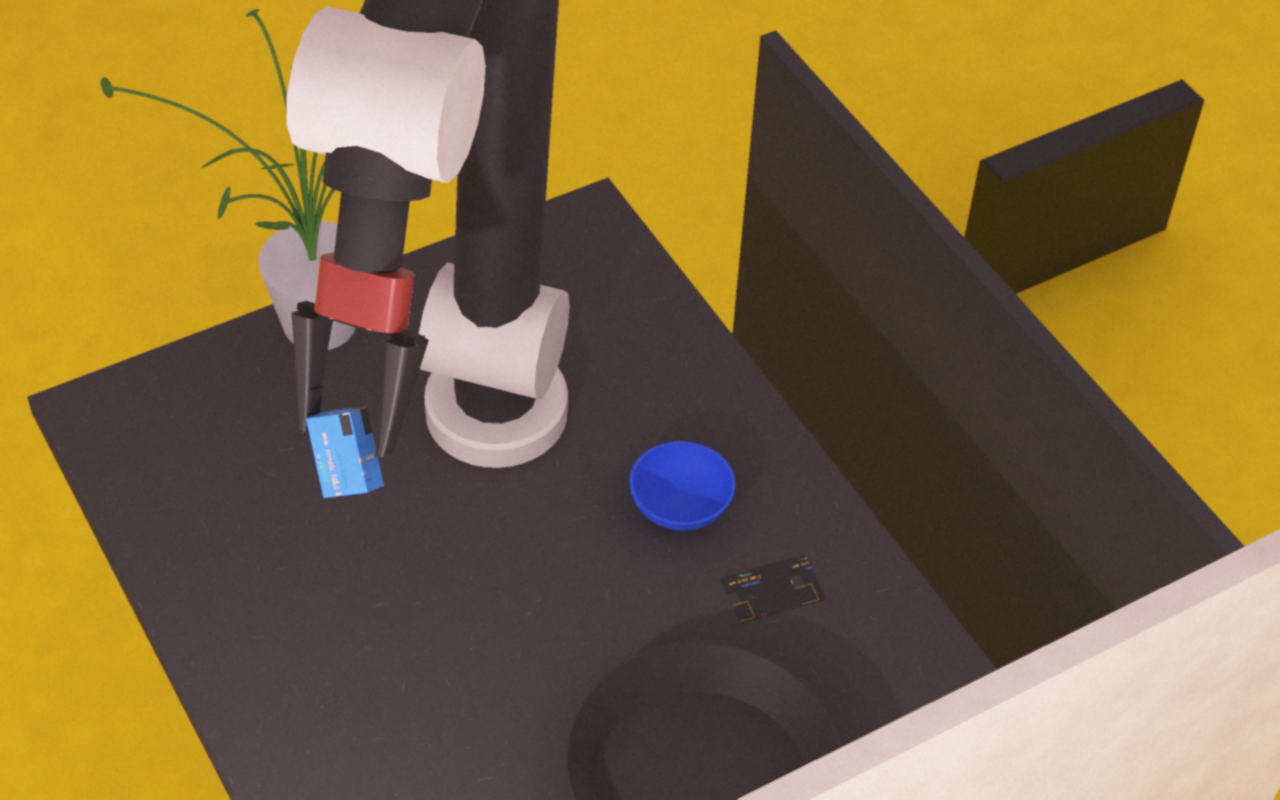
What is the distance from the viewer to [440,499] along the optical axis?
214.0 cm

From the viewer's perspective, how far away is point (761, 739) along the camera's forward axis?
77.74 inches

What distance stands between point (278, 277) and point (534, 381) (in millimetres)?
301

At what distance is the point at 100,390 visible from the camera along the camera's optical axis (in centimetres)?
221.3

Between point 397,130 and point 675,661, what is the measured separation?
2.014ft

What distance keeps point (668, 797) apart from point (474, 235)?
1.721ft

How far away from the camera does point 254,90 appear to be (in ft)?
11.78

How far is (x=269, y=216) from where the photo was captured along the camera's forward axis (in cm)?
340.9

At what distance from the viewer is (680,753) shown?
196.3 centimetres

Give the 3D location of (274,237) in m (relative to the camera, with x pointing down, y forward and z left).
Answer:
(-0.162, 2.224, 0.363)

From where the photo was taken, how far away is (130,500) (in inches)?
83.75

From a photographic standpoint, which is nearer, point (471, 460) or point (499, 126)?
point (499, 126)

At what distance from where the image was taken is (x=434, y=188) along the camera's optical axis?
3.46m

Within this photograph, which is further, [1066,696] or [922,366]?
[922,366]

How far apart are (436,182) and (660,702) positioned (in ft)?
5.34

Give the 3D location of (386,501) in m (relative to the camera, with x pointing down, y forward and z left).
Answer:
(0.097, 2.136, 0.242)

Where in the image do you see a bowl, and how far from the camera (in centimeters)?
(682, 485), 215.4 centimeters
